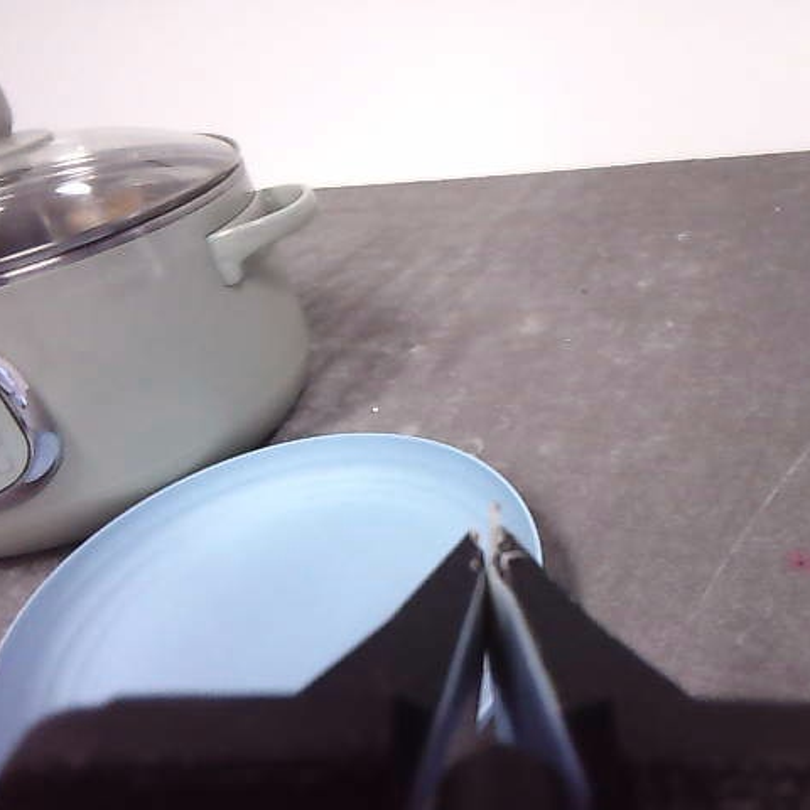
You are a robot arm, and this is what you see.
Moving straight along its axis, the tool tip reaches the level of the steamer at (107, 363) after 18.5 cm.
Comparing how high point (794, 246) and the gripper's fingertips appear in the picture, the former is higher.
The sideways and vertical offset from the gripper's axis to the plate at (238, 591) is 10.1 cm left and 11.2 cm down.
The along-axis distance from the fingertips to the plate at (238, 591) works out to 14.6 cm.
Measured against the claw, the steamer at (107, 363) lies left.
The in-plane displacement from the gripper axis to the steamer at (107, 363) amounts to 15.7 cm left and 2.7 cm down.
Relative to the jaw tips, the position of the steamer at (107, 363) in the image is higher.
